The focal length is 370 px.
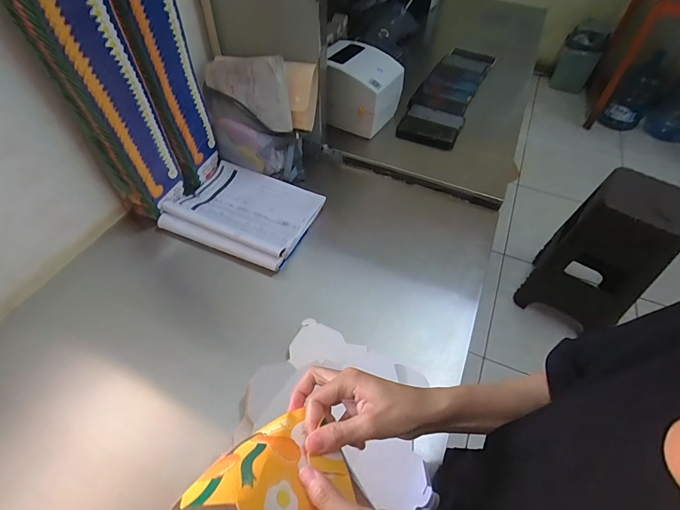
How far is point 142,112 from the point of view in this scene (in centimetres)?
68.3

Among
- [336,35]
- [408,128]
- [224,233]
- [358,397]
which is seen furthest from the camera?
[336,35]

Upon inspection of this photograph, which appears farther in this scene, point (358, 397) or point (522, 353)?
point (522, 353)

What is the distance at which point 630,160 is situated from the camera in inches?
86.13

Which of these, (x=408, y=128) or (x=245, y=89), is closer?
(x=245, y=89)

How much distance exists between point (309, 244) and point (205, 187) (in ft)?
1.15

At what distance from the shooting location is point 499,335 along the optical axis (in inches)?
61.11

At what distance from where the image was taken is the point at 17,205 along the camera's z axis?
647mm

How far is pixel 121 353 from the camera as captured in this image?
43.19 inches

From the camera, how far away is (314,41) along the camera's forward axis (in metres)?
0.86

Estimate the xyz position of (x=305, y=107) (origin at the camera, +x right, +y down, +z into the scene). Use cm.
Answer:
(-7.9, -34.3, 85.3)

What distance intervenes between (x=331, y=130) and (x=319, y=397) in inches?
34.46

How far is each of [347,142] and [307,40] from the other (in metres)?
0.27

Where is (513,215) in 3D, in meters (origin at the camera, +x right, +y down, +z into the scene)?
(0.922, -0.211, 1.957)

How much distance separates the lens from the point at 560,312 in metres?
1.52

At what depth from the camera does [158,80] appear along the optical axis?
0.71m

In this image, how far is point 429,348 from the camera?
655mm

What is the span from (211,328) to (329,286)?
40.6cm

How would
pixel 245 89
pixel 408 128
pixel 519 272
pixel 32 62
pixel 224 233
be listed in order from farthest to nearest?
pixel 519 272, pixel 408 128, pixel 245 89, pixel 224 233, pixel 32 62

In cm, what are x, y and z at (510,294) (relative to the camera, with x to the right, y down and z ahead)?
(77.2, 18.0, 166.5)

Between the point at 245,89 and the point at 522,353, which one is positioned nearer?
the point at 245,89

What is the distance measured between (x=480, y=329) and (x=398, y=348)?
3.546 feet

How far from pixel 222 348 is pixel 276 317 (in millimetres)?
202
